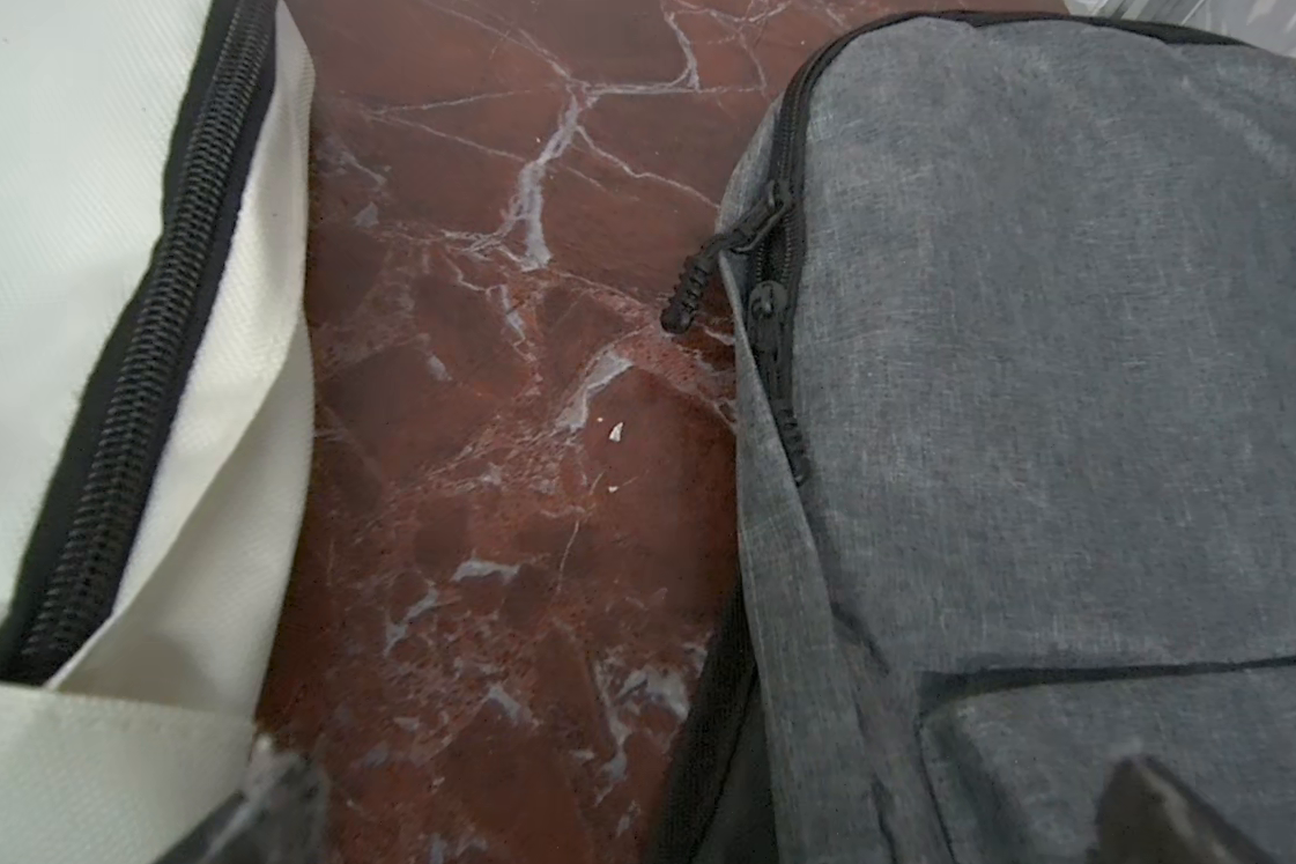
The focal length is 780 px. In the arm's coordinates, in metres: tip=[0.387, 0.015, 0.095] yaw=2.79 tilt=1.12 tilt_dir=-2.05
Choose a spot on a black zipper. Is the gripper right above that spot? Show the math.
Black zipper: at (127, 405)
Where the gripper would land: (605, 860)
Offset right in the picture ≈ -0.094 m
Offset up in the picture ≈ 0.052 m
Picture right, in the arm's axes = (cos(yaw), sin(yaw)) = (cos(2.79), sin(2.79)) = (-0.939, 0.344)
Picture up, in the arm's axes = (-sin(yaw), cos(yaw)) = (-0.344, -0.939)
Move = offset right × picture right + offset up × picture up = -0.094 × (-0.939, 0.344) + 0.052 × (-0.344, -0.939) = (0.070, -0.081) m
Target = tip + move = (0.387, 0.015) + (0.070, -0.081) = (0.457, -0.066) m
Distance to move = √(0.070² + (-0.081)²) = 0.107 m
Lined up (within 0.02 m)? 0.107 ≥ 0.02, so no
